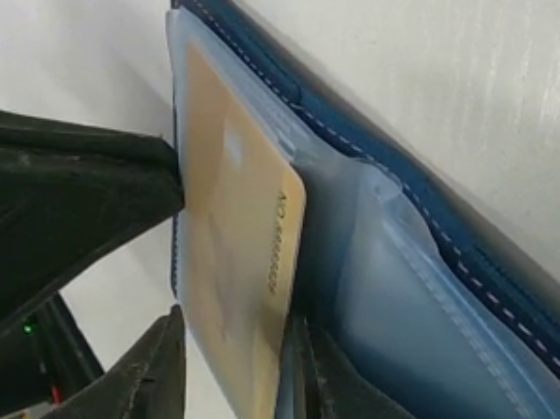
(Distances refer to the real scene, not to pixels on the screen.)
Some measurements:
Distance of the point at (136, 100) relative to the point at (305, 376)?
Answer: about 14.0 centimeters
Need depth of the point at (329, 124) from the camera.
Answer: about 12.6 centimeters
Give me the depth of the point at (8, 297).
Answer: about 19.1 centimeters
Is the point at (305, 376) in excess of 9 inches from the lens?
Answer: no
